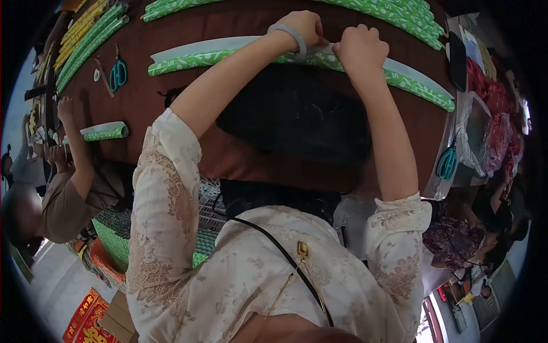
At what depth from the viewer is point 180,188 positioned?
18.0 cm

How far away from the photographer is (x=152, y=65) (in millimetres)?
261

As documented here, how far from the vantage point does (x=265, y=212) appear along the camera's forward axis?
13.91 inches

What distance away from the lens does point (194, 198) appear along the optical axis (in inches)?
8.04

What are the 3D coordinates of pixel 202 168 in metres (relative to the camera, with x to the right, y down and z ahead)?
(-0.150, -0.015, 0.379)

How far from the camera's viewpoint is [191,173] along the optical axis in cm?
19.4

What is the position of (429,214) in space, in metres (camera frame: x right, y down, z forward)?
(0.257, 0.063, 0.185)

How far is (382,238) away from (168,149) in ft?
1.020

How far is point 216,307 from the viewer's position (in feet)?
0.442

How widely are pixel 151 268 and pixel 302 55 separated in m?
0.314

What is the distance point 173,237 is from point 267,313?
12.7cm

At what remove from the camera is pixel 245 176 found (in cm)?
36.7

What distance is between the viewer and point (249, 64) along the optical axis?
0.181 metres

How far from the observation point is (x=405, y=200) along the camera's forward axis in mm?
208

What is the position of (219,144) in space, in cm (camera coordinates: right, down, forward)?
(-9.8, -6.0, 33.9)

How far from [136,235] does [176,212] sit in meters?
0.054

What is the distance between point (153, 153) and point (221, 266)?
152 millimetres
